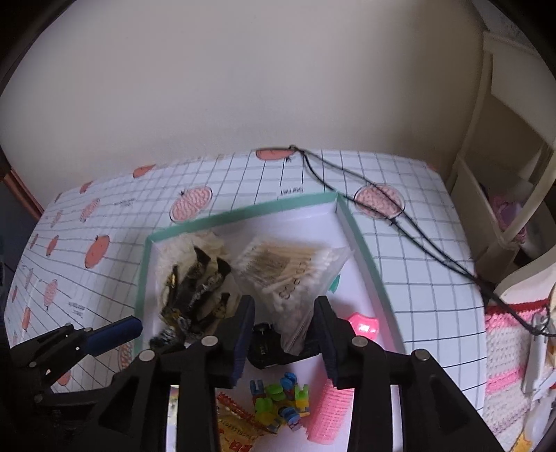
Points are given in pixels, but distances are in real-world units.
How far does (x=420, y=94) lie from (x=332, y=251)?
1.062 feet

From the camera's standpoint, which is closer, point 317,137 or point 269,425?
point 269,425

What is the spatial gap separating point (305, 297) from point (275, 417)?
8.9 cm

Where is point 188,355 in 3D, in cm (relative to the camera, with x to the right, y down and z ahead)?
(-3.5, 4.2, 6.7)

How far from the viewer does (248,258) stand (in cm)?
16.5

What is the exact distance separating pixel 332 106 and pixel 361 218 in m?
0.21

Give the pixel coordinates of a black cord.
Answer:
[399, 222]

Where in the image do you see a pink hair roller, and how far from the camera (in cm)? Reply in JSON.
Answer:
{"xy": [326, 413], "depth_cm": 11.2}

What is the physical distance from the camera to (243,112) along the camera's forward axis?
1.046 ft

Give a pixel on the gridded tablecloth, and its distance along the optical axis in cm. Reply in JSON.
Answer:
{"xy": [417, 278], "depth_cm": 18.5}

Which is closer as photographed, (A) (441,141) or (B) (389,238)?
(B) (389,238)

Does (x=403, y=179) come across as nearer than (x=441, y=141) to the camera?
Yes

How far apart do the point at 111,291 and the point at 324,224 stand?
0.29 metres

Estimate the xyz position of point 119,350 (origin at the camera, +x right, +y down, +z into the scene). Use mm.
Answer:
(-188, 123, 171)

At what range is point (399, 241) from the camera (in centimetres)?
21.0

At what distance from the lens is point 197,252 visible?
17.1 centimetres

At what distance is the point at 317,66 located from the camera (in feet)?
0.78

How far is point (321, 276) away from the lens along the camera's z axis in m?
0.15

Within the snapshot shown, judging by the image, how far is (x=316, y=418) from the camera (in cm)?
11.2

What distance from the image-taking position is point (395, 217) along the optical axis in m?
0.23
